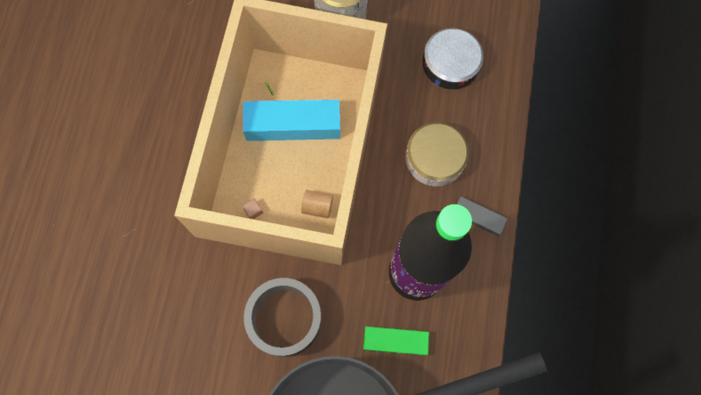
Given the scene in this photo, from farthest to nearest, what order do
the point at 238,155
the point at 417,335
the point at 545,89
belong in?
1. the point at 545,89
2. the point at 238,155
3. the point at 417,335

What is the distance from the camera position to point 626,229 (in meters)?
1.40

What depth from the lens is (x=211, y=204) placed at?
90.1cm

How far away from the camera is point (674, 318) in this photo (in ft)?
3.71

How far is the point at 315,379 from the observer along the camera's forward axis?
85.6cm

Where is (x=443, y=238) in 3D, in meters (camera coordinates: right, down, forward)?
(0.088, 0.039, 0.628)

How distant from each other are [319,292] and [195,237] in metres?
0.18

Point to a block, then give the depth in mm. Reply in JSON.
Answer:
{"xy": [291, 120], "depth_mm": 908}

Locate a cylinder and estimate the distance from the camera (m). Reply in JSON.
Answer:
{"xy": [316, 204], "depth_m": 0.884}

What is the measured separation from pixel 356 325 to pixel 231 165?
277 mm

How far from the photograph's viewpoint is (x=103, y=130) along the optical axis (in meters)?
0.94

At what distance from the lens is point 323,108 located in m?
0.91

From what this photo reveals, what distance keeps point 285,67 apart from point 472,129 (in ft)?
0.93

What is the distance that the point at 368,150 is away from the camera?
3.093 ft

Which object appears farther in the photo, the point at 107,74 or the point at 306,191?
the point at 107,74

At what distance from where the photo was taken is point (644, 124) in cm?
140.0

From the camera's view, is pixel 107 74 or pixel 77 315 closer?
pixel 77 315

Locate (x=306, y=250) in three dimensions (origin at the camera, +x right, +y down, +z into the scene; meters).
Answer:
(-0.056, 0.066, 0.843)

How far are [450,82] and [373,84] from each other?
0.15 m
